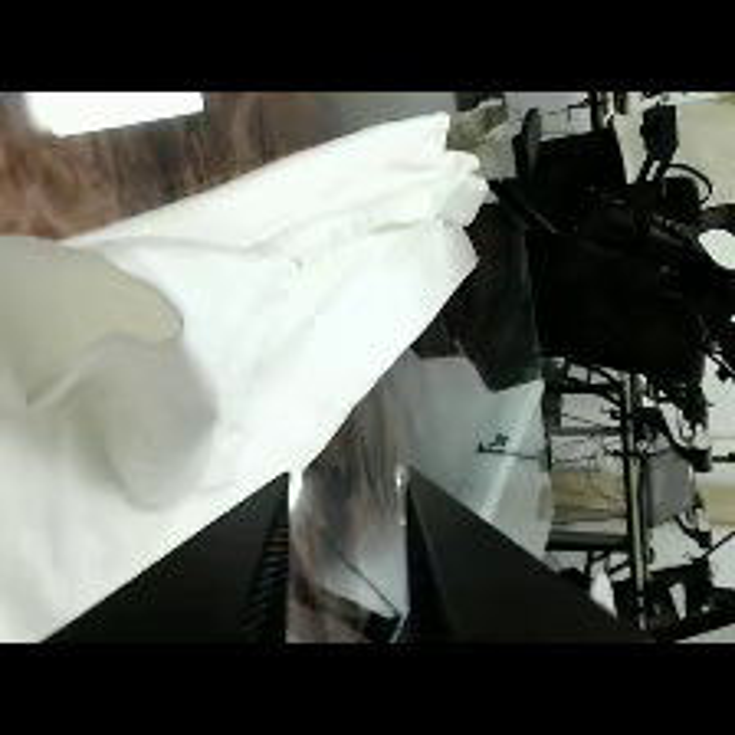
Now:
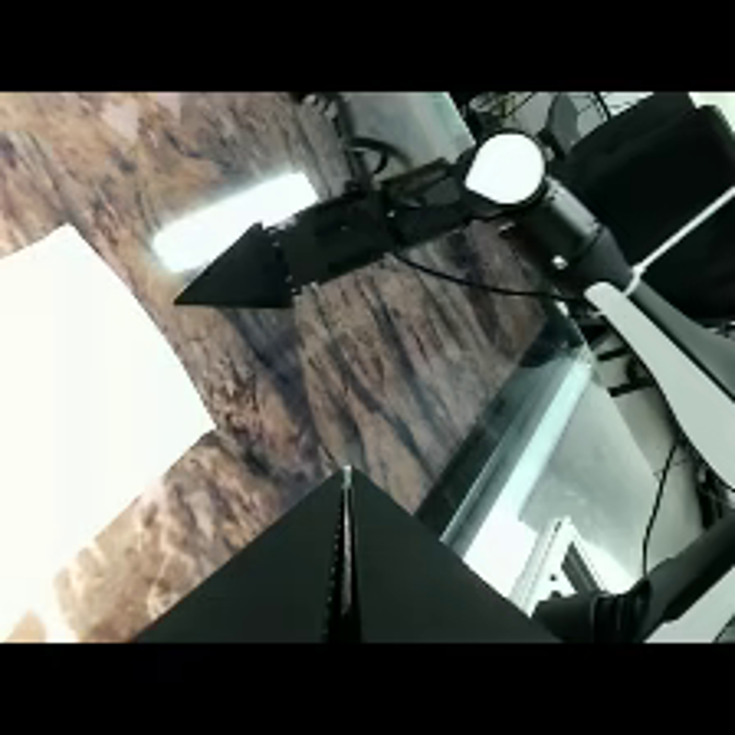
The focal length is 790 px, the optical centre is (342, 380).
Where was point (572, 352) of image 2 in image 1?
[532, 375]
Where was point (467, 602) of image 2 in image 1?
on the gripper
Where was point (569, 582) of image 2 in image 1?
hidden
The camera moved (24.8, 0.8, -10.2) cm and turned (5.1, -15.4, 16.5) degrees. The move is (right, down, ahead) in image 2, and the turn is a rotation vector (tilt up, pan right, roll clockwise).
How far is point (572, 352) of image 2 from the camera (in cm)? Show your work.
Match in image 1: (532, 375)
Lens distortion: small
Without the rotation = (532, 375) rotated by (-5.1, 15.4, -16.5) degrees = (775, 356)
Disparity in x = 775 - 572 = 203 px
Pixels from centre = 775 - 342 = 433 px
Depth = (focal length · move right - pixels from centre · move ahead) / disparity = (790 · 24.8 - 433 · (-10.2)) / 203 = (19592 - (-4416.6)) / 203 = 24008.6 / 203 = 118.3 cm
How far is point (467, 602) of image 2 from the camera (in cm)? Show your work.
Match in image 1: it moves with the camera, so can't triangulate
Estimated depth ≈ 11.5 cm
